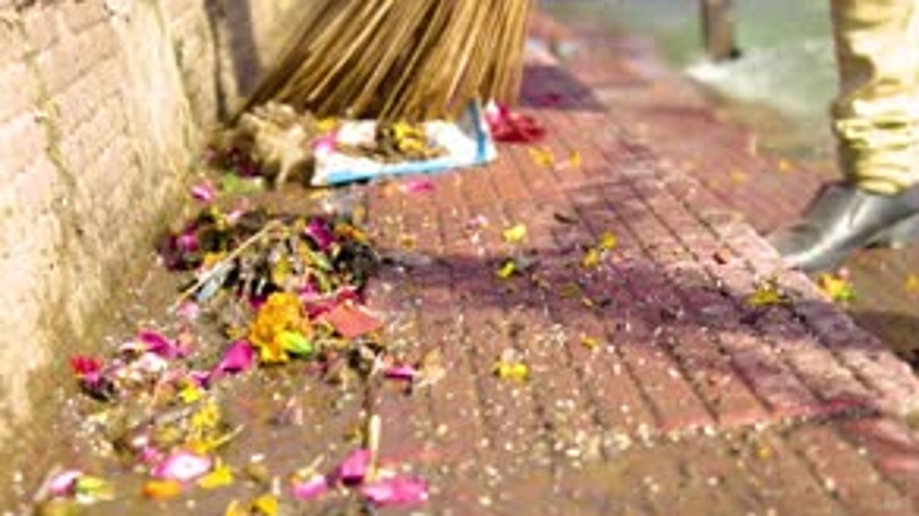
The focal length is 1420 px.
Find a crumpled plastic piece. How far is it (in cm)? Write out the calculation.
Pixel: (435, 130)
Endpoints: (316, 162), (492, 136)
Apparent size = √((492 - 316)² + (162 - 136)²) = 178 px
True size ≈ 25.8 cm
Distance = focal length × true size / apparent size = 1420 × 25.8 / 178 = 205.8 cm
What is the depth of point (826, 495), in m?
1.141
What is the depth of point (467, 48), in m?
2.168
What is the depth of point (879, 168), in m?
1.885
